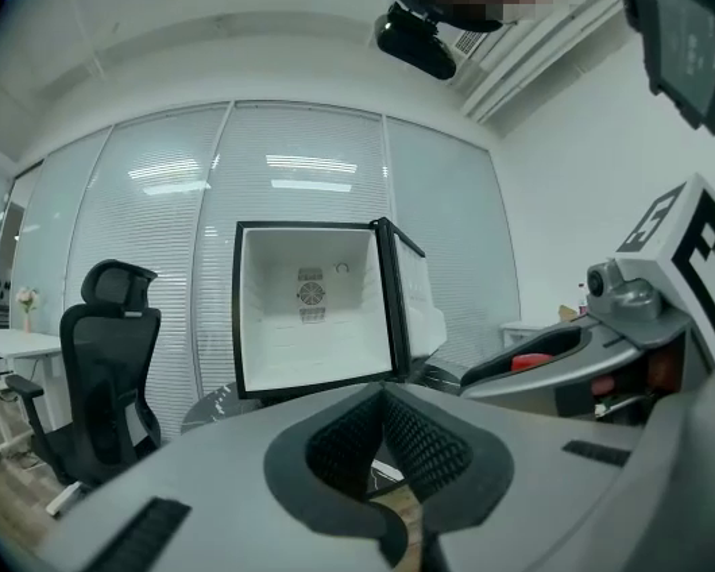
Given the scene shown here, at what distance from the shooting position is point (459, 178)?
134.1 cm

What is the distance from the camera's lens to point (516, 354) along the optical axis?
0.121 m

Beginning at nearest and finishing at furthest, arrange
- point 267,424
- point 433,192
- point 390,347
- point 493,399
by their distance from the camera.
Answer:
1. point 267,424
2. point 493,399
3. point 390,347
4. point 433,192

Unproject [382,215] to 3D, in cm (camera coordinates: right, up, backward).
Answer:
(14.4, 42.2, -116.2)

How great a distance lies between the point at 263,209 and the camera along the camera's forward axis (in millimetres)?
1022

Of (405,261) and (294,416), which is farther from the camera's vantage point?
(405,261)

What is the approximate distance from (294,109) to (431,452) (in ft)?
5.706

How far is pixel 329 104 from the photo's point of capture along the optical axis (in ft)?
3.798

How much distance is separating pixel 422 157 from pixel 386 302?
4.201 ft

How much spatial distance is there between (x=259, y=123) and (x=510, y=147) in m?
2.108

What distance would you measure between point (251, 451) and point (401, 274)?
1.821ft

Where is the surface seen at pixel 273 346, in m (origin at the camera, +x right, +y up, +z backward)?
(-0.292, -0.207, -0.674)

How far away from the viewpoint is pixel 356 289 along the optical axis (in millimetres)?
777

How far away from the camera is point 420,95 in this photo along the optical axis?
53.68 inches

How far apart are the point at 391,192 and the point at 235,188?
36.16 inches

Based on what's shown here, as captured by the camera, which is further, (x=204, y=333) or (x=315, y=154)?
(x=315, y=154)

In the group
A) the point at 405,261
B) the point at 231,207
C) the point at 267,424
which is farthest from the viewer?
the point at 231,207

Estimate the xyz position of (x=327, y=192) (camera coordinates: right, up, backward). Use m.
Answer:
(-0.182, 0.539, -1.110)

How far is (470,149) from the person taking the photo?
142.1 cm

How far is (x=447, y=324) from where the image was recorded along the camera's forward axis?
1.157m

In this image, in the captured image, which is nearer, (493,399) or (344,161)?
(493,399)

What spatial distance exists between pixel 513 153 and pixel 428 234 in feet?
4.364

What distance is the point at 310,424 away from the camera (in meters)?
0.068
